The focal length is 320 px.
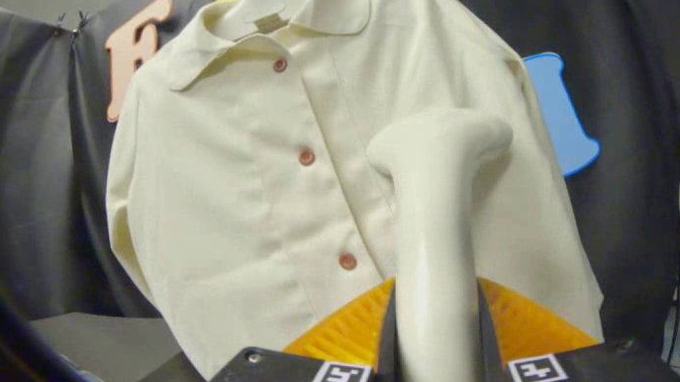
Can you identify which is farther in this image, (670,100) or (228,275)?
(670,100)

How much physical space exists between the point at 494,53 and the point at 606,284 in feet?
2.125

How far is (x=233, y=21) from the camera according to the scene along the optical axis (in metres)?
0.303

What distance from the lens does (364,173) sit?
25.7cm

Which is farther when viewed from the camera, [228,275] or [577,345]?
[228,275]

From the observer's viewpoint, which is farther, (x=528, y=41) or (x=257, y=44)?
(x=528, y=41)

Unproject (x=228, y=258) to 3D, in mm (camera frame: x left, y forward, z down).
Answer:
(99, 263, 67)

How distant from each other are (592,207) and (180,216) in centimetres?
69.5

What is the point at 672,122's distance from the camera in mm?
464

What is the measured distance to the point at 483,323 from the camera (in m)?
0.099

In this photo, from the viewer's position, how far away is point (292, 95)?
273mm

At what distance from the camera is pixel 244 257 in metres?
0.261

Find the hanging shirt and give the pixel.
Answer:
(274,171)

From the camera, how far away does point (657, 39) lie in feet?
1.429

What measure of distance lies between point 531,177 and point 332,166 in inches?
6.43

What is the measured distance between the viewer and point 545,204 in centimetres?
22.5

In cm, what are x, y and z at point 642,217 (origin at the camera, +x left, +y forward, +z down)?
(-64.8, 48.6, 10.2)

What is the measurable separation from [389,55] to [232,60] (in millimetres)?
155
